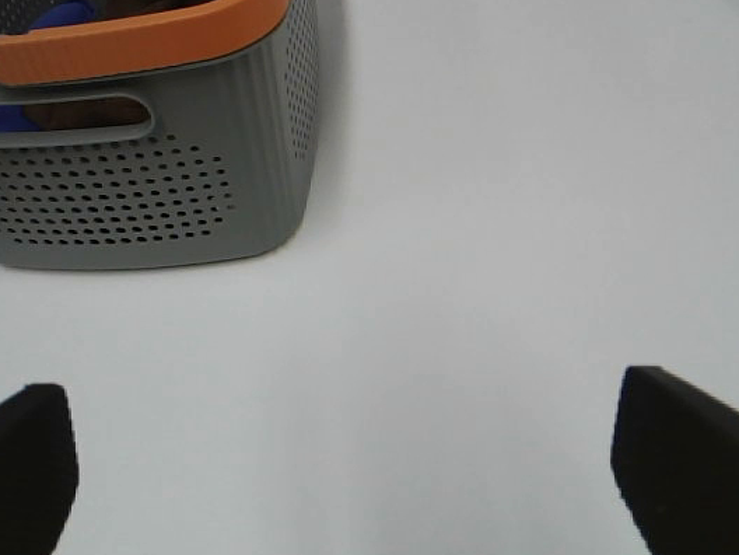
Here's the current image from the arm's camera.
I'd like the distance from the camera to point [447, 449]. (Unit: centimetres) 38.2
Locate a grey basket with one point. [133, 202]
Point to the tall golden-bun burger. tall golden-bun burger not found
